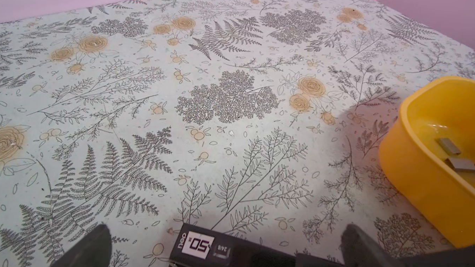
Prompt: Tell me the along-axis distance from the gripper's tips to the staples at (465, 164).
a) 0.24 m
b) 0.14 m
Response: b)

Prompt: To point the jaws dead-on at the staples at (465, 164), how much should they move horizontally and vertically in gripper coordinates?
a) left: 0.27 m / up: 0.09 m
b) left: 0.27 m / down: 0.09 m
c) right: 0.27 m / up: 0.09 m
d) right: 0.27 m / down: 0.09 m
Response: d)

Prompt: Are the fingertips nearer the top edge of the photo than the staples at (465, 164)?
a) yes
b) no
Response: b)

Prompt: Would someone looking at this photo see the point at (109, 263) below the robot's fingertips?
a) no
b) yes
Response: b)

